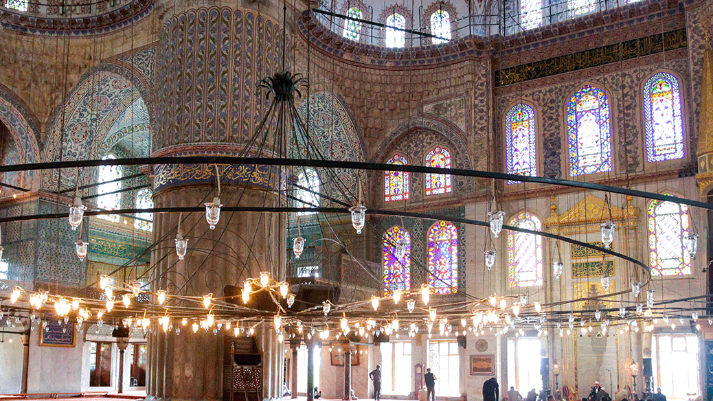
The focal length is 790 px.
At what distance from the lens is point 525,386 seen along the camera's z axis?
56.9 feet

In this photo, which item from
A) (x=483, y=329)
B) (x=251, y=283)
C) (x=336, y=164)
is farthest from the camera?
(x=483, y=329)

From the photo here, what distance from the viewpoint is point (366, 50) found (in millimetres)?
18763

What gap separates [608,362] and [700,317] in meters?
4.44

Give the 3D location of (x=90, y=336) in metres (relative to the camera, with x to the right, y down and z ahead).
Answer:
(-7.14, 3.65, 20.68)

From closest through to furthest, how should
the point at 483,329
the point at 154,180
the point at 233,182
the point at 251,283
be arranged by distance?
the point at 251,283 < the point at 233,182 < the point at 154,180 < the point at 483,329

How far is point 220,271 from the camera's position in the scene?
42.3ft

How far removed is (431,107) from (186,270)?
26.8 ft

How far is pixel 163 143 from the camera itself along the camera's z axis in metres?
13.7

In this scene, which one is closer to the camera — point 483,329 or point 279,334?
point 279,334

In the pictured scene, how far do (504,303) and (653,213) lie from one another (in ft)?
18.0

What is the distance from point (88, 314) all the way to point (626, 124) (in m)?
11.3

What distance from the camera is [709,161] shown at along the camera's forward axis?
587 inches

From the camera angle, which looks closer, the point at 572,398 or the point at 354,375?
the point at 572,398

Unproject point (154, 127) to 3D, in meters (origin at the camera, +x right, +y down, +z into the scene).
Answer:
(-3.82, -1.38, 14.69)

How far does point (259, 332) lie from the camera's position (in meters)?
13.7

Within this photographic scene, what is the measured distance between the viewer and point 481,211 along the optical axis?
1777 cm

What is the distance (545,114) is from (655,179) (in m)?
2.84

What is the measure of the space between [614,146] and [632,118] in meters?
0.67

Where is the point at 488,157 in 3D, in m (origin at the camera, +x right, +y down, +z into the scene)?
(2.90, -0.95, 17.64)

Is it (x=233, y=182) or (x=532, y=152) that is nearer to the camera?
(x=233, y=182)

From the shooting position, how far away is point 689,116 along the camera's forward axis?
15959 millimetres

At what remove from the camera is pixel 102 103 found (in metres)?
17.8
